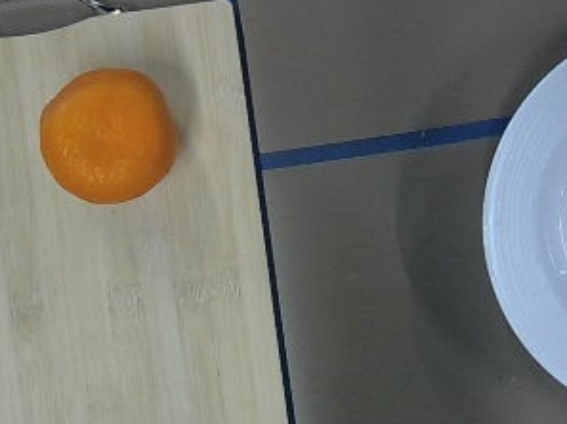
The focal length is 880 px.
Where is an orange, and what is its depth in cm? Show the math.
Position in the image: (107, 128)
Endpoints: (47, 167), (167, 107)
Size in the image = sqrt((167 - 47)**2 + (167 - 107)**2) = 134 px
Actual size ~ 6.9 cm
Depth = focal length * actual size / size in the image = 880 * 6.9 / 134 = 45.3 cm
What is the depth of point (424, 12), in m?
0.515
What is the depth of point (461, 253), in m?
0.521
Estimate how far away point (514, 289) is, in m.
0.495
